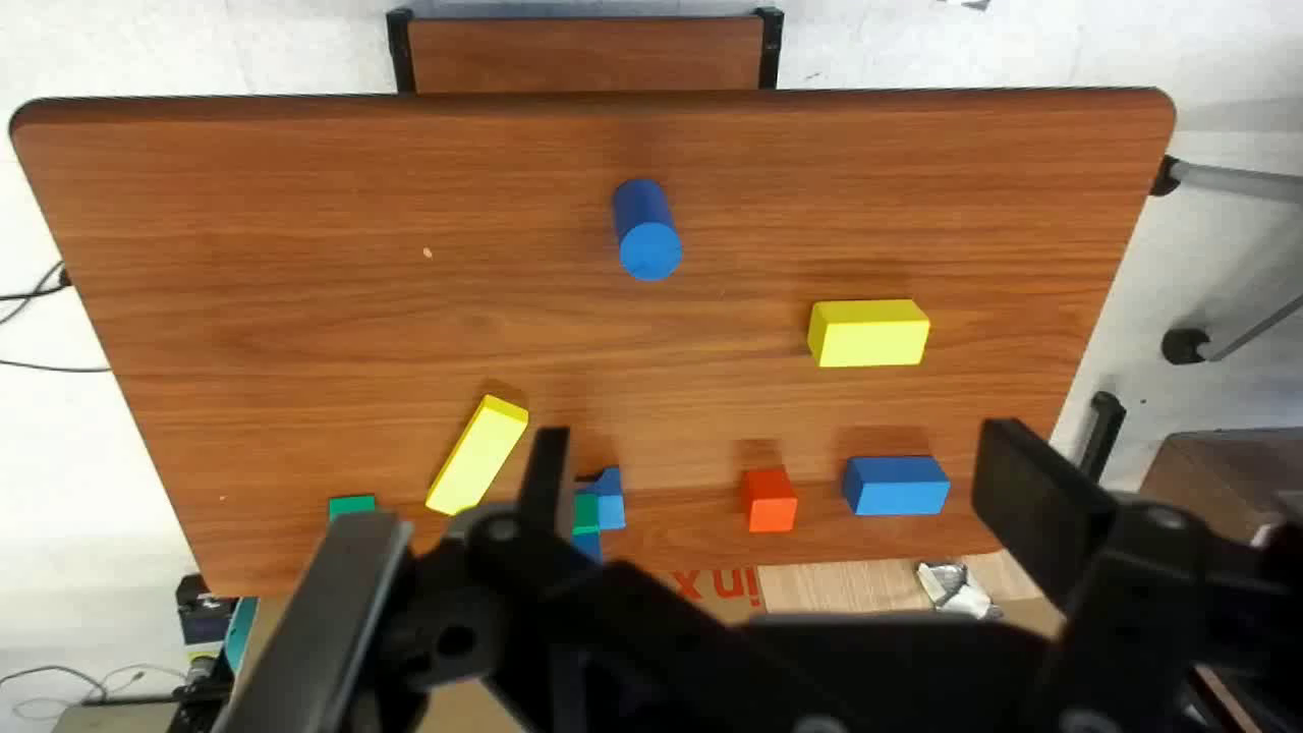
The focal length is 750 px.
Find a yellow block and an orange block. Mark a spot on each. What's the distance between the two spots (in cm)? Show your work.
Yellow block: pixel (500, 420), depth ≈ 45.8 cm
Orange block: pixel (767, 487), depth ≈ 50.8 cm
Difference in the image plane ≈ 17.8 cm
Depth difference = 50.8 − 45.8 = 5.0 cm
Distance = √(difference in the image plane² + depth difference²) = √(17.8² + 5.0²) = 18.5 cm
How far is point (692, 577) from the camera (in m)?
0.57
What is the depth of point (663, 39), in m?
1.15
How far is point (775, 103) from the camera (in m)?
0.38
